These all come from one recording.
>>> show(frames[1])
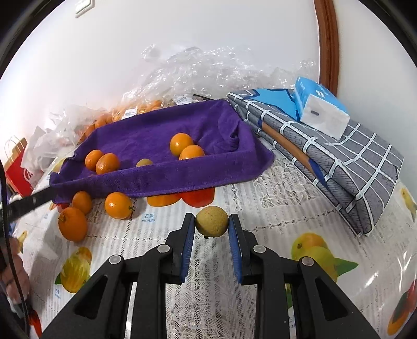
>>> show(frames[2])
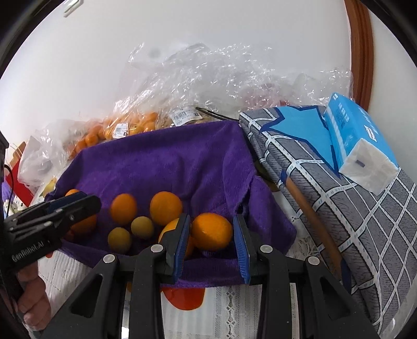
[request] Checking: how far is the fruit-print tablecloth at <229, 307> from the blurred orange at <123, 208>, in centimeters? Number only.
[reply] 14.2
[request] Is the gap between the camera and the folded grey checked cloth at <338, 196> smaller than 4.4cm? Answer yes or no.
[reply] No.
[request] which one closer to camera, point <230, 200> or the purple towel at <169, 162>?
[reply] point <230, 200>
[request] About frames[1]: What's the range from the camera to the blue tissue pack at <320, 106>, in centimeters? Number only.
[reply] 19.3
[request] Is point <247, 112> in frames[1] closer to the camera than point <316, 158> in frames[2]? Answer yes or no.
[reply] No.
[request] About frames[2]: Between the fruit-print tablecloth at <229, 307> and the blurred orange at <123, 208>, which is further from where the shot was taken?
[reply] blurred orange
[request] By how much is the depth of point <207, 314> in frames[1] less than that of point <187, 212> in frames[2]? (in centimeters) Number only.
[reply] 7.7
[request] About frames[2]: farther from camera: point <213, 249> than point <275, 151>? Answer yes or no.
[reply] No.
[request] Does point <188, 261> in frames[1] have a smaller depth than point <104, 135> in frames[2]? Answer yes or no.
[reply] Yes.
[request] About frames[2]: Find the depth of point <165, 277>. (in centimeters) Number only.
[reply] 6.4
